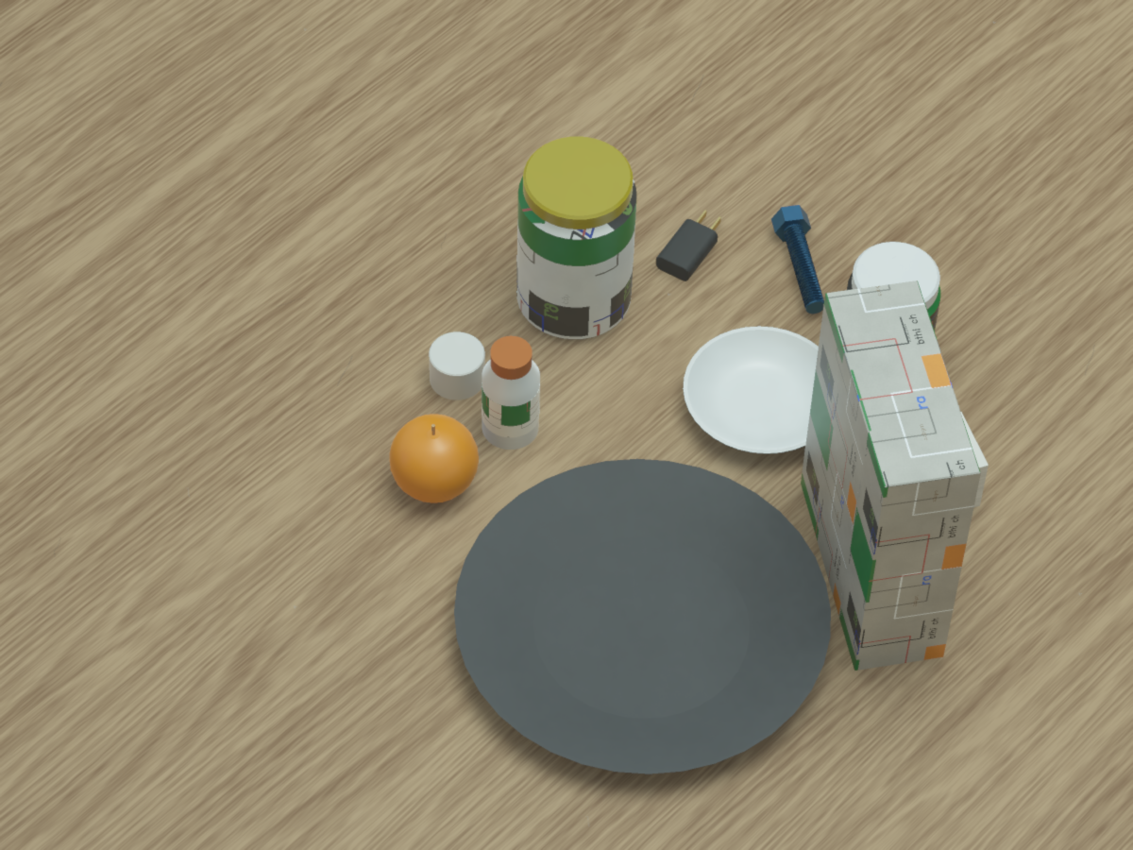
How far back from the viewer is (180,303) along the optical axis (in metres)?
2.541

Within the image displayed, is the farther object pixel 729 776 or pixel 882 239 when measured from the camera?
pixel 882 239

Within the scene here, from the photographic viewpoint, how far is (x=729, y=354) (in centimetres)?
250.8

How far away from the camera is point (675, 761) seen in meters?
2.285

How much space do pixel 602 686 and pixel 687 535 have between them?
0.141 metres

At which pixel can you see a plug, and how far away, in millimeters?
(687, 248), 2563 millimeters

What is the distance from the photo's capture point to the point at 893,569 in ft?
7.414

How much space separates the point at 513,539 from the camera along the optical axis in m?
2.397

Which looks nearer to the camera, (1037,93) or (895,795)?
(895,795)

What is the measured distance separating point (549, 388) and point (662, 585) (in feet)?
0.642

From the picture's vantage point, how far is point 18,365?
2502 mm

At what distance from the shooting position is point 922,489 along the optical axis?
2189mm

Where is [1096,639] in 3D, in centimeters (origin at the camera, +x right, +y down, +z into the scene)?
(37.6, 15.2, 237.6)

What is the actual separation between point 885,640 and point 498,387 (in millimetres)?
334

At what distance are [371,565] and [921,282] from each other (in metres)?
0.445

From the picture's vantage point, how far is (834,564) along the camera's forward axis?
2.373 metres

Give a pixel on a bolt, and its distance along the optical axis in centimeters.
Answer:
(798,247), 256.1 centimeters

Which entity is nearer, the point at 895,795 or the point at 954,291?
the point at 895,795

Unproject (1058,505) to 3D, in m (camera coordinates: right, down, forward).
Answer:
(0.359, 0.059, 2.445)
